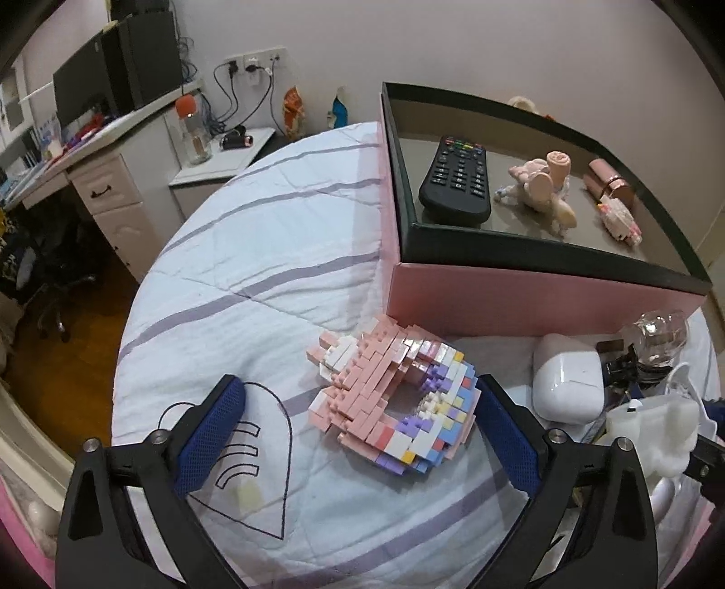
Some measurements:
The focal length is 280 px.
1. What's the z-distance of the surface at (197, 228) from the camera, in millimeters? A rough figure will do.
Around 161 mm
2. Quick sanity check: the surface at (137, 274) more than 590 mm out from the camera?
Yes
3. Tell me the distance from the viewpoint to the surface at (396, 385). (Unit: millimeters) A rough figure will do.
Around 95 mm
4. Checking: how far is the surface at (188, 306) from the surface at (576, 161), in millimeters? A rough figure will do.
Around 407 mm
5. Which one's nearer, the surface at (576, 161) or the surface at (188, 306)?
The surface at (188, 306)
6. How far is the surface at (472, 464) from where the picture was taken, in millimeters? A rough figure will do.
Around 85 mm
7. Distance from the surface at (252, 86) to the surface at (472, 464), in millimeters? A rough figure will do.
Around 1198 mm
